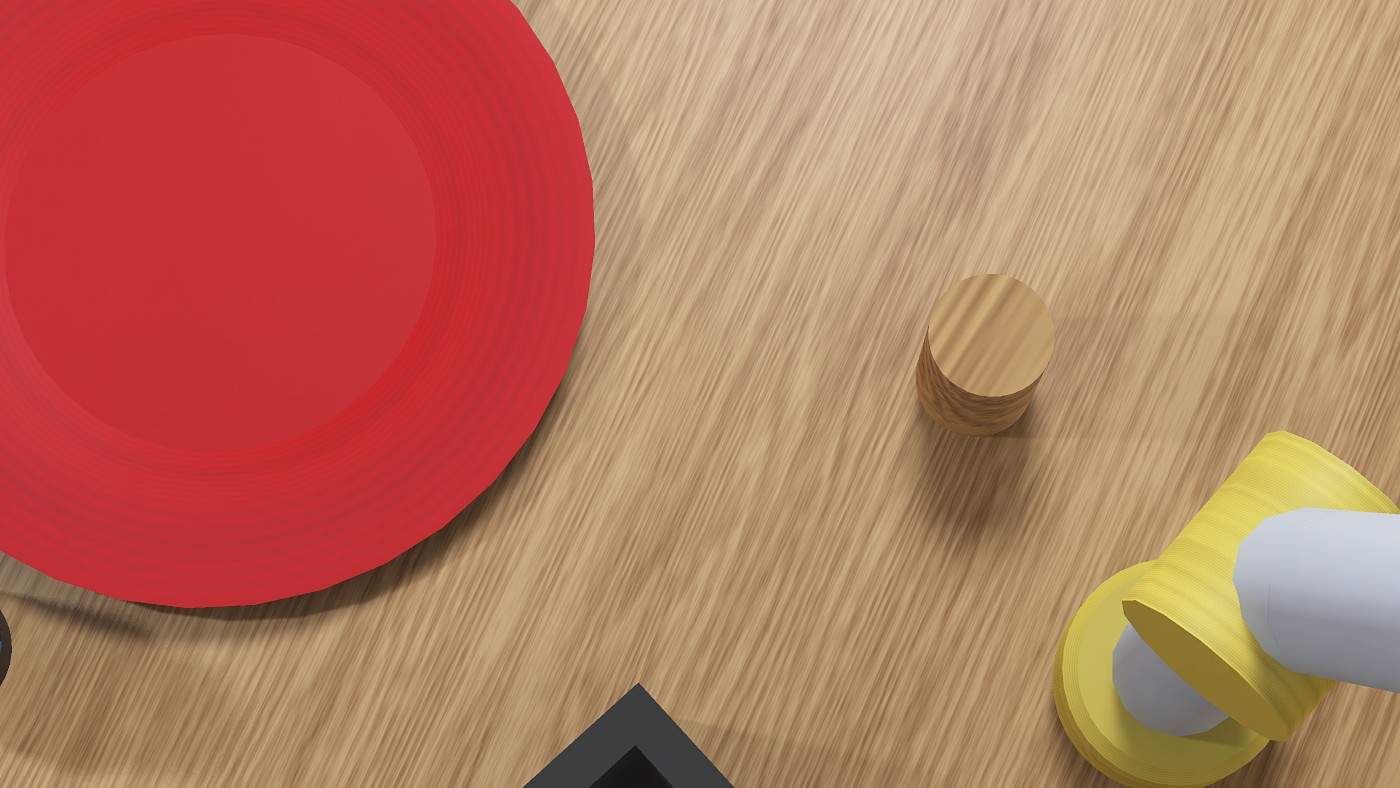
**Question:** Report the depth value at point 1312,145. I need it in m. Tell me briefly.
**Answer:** It's 0.991 meters away.

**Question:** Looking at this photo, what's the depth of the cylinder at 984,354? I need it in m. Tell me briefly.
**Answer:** Somewhere near 0.916 meters.

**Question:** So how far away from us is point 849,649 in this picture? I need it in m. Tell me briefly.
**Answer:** Somewhere near 0.957 meters.

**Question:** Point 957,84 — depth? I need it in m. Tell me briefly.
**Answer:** Around 0.996 meters.

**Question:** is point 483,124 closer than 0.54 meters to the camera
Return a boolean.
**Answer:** False

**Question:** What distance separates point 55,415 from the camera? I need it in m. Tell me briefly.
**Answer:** I'd say 0.967 meters.

